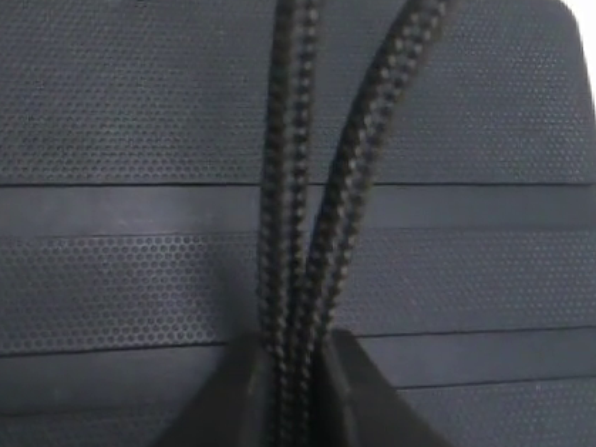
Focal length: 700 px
the depth at the spot at pixel (181, 406) in mm? Leave out the unit.
Answer:
138
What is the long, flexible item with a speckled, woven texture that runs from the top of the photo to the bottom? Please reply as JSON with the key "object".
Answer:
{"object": "cord"}
How far does the spot at pixel (167, 296) lie from the point of view of this shot in mm? Leave out the unit.
Answer:
142
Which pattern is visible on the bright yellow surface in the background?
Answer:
The background surface is not bright yellow but dark grey, and it has a pattern of small dots.
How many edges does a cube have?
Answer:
Twelve edges
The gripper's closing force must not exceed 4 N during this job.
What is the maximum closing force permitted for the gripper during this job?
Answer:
The maximum permitted closing force is 4 N.
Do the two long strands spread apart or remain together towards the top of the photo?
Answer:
The two strands spread apart towards the top.
I want the one farther from the camera, the spot at (30, 121) or the spot at pixel (514, 133).
Answer:
spot at pixel (514, 133)
